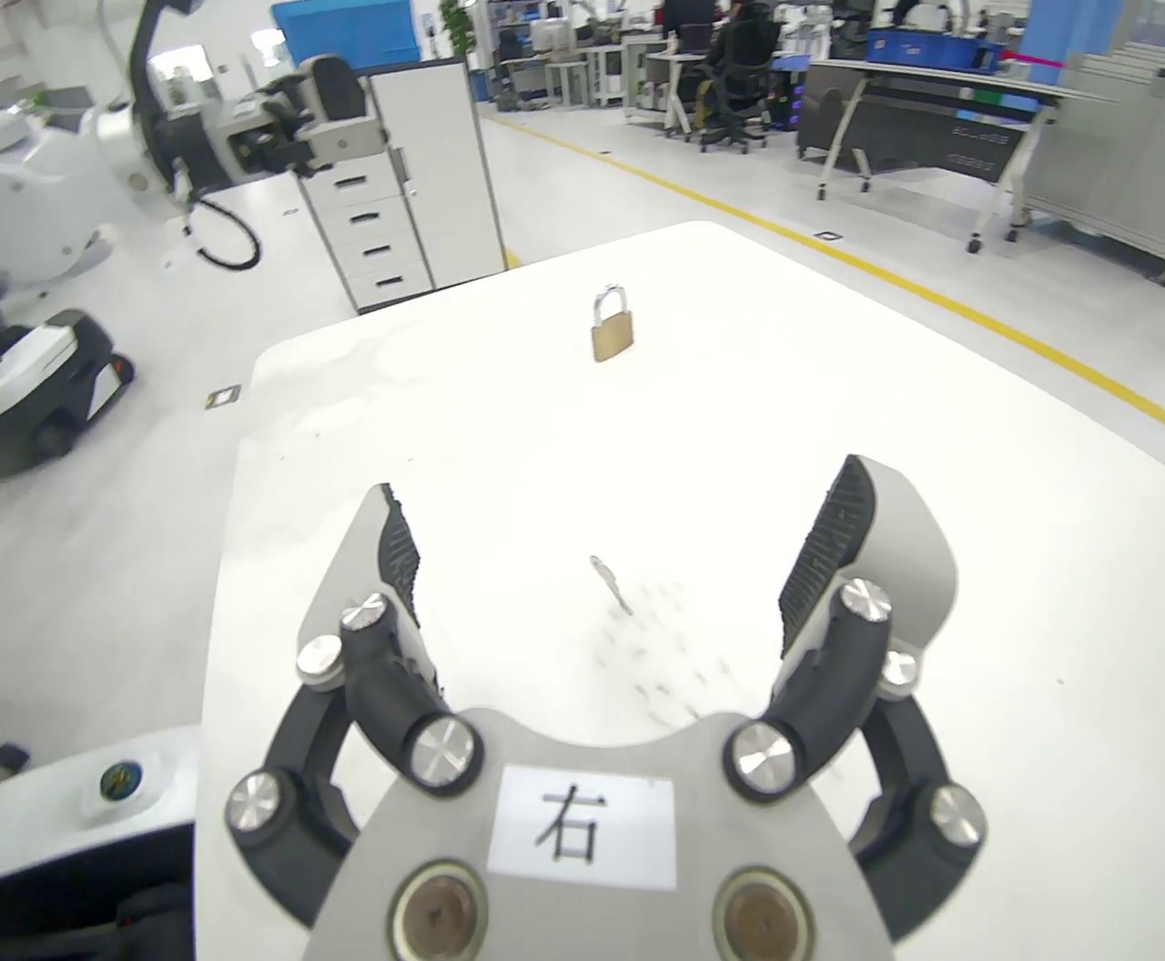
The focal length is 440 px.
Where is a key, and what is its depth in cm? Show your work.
Location: (610, 582)
Edges: (592, 555), (632, 612)
Size in pixels = sqrt((632 - 592)^2 + (612 - 555)^2) = 70 px
Real size ≈ 3.9 cm
Distance = focal length * real size / size in pixels = 440 * 3.9 / 70 = 24.5 cm
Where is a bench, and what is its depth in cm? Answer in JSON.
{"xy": [455, 410], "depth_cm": 37.2}
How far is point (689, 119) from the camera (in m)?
4.541
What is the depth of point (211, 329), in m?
2.309
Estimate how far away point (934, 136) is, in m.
2.323
